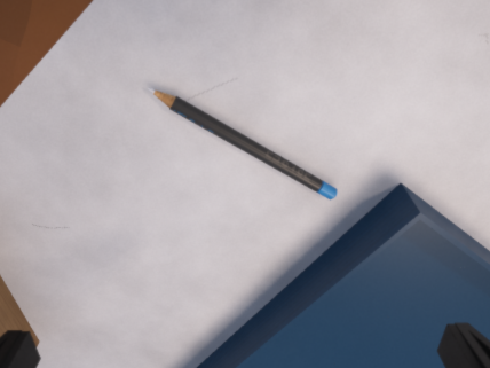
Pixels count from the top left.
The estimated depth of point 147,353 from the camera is 30 cm.
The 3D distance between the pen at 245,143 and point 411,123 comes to 9 cm.
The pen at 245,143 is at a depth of 20 cm.
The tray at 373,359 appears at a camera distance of 30 cm.
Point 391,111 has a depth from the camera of 20 cm.
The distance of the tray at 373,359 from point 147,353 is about 18 cm.
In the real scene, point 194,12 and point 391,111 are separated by 11 cm, point to point.
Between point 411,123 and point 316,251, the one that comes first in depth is point 411,123.
